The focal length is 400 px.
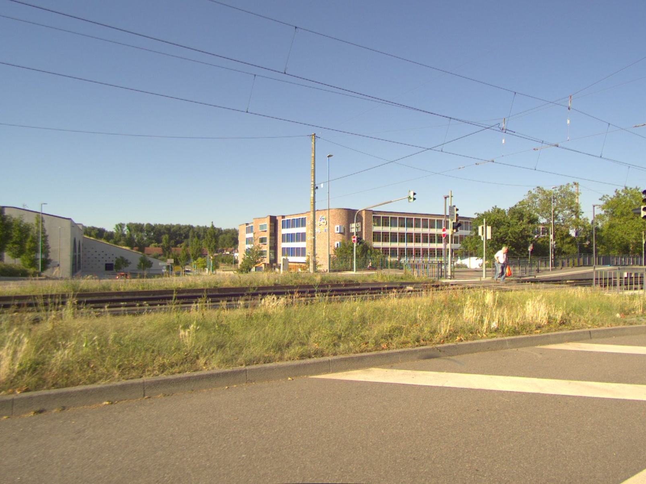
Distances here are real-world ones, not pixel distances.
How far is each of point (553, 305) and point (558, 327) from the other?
1.31 meters

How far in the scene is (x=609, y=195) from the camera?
6551 centimetres

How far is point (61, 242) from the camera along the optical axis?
79025 millimetres

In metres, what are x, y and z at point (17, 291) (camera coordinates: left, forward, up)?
(8.35, 10.91, -1.30)

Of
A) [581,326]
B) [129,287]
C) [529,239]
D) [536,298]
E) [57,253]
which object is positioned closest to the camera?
[581,326]

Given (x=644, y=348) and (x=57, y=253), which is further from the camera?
(x=57, y=253)

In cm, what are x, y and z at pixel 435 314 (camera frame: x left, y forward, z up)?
(-192, 678, -119)

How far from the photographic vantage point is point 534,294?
8951mm

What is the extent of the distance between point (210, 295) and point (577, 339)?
31.9 feet

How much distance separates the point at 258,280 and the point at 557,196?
54942mm

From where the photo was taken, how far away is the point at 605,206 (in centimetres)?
6926

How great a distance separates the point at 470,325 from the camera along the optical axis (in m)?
6.39

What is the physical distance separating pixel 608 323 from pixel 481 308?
2191 millimetres

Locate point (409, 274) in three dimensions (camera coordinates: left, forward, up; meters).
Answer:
(-4.05, 18.56, -1.48)

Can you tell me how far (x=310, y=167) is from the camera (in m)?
35.5

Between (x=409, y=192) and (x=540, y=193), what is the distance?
117ft

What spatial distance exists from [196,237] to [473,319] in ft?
152

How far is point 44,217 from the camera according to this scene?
77.7 m

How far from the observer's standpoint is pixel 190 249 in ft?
161

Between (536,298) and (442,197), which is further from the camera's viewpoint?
(442,197)

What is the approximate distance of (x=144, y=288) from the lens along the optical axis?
39.8ft

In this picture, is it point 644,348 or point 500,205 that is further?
point 500,205

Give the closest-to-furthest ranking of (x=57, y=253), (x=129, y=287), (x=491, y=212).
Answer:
(x=129, y=287), (x=491, y=212), (x=57, y=253)
